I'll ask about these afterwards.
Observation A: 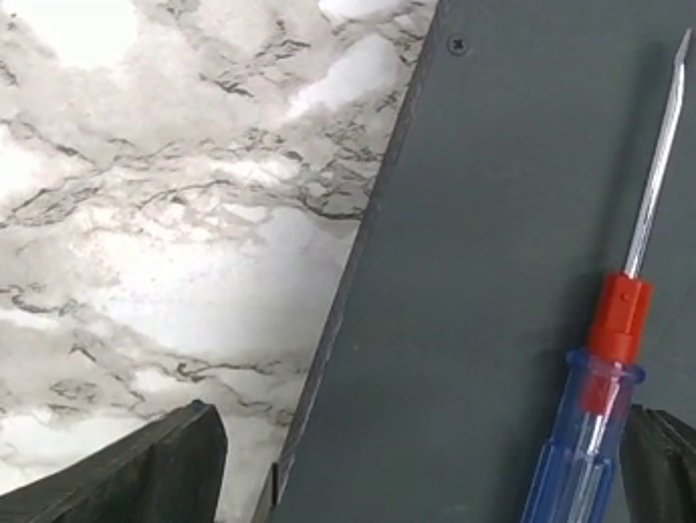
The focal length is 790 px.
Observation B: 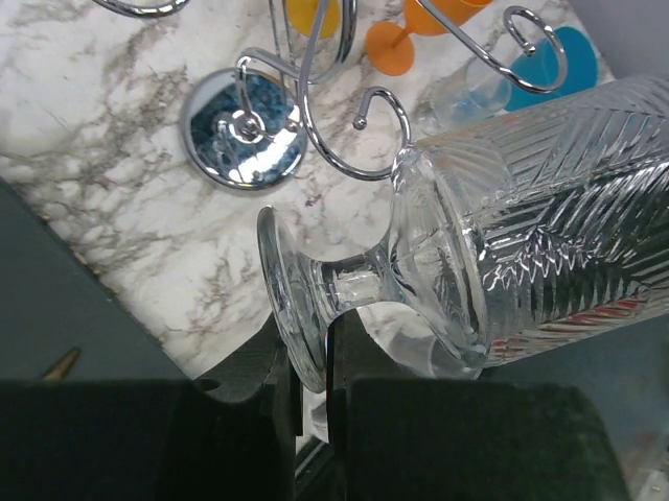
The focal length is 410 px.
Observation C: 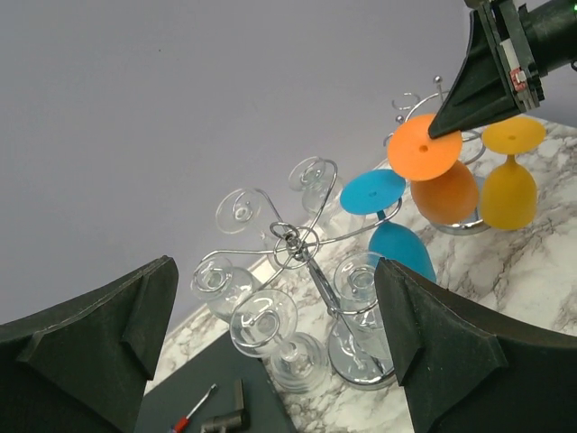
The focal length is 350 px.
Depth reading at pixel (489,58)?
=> 329 millimetres.
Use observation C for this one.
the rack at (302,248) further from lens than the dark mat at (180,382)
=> No.
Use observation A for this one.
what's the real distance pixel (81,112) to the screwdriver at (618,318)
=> 178 millimetres.
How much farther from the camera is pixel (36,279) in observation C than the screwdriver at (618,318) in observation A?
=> 415 millimetres.
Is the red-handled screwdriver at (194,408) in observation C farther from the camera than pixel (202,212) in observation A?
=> Yes.
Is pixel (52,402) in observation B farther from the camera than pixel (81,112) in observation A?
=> No.
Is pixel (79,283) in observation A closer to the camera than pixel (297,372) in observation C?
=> Yes.
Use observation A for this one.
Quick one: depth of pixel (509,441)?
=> 236 millimetres.
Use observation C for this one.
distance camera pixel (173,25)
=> 544 millimetres.
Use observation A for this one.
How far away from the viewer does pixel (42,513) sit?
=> 96 millimetres.
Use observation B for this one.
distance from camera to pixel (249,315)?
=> 475 millimetres.
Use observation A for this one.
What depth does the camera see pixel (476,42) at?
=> 230 millimetres.
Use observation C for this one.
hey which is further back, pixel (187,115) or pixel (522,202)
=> Pixel (187,115).
